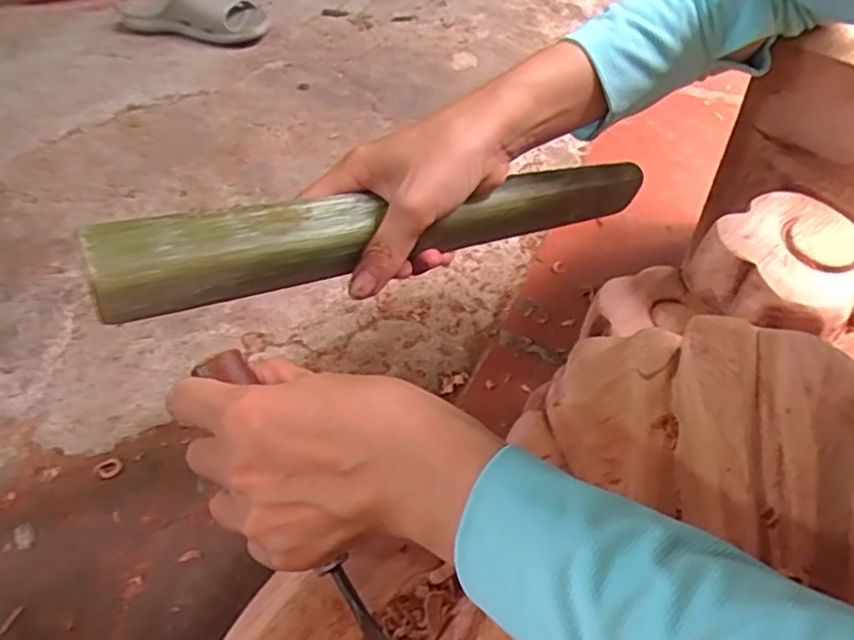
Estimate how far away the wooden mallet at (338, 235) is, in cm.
35.4
